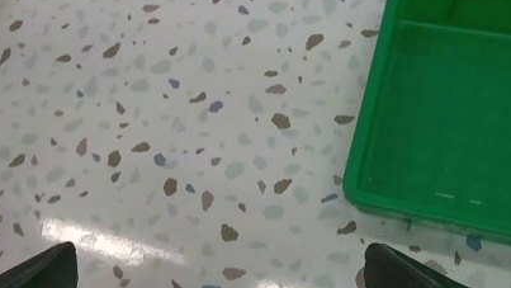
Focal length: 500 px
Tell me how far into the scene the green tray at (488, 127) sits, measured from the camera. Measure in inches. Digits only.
18.4
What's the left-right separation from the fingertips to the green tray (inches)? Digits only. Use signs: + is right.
9.9
